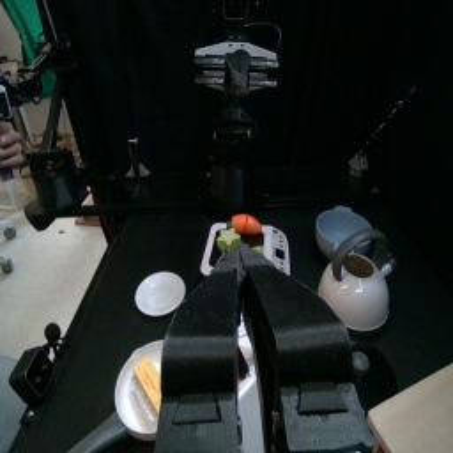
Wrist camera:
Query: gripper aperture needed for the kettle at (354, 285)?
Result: 10.5 centimetres
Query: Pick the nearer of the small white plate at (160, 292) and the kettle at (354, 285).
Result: The kettle
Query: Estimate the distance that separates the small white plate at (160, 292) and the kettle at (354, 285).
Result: 36.3 centimetres
